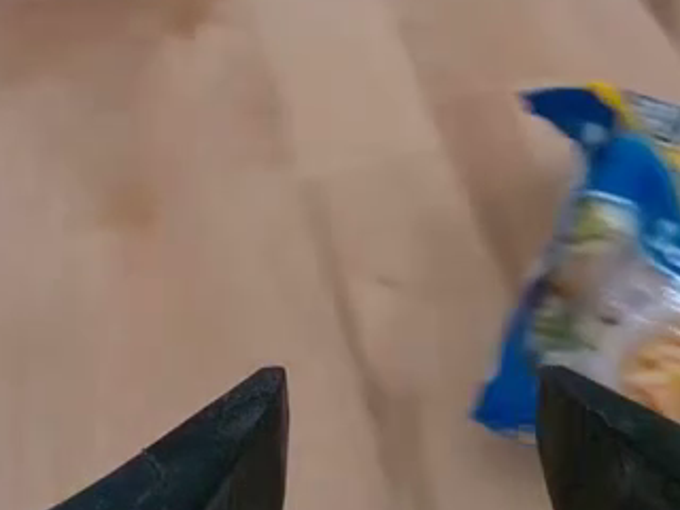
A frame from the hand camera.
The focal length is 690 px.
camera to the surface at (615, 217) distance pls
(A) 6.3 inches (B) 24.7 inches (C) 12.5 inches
A
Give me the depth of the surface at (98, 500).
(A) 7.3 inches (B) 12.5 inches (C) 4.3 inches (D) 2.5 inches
D
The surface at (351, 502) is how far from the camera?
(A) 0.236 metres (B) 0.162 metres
B
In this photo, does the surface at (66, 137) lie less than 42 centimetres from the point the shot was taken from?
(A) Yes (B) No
A
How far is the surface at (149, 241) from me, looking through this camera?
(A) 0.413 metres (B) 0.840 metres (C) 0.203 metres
C
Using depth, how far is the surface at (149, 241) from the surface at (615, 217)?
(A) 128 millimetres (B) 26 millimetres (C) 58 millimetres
A
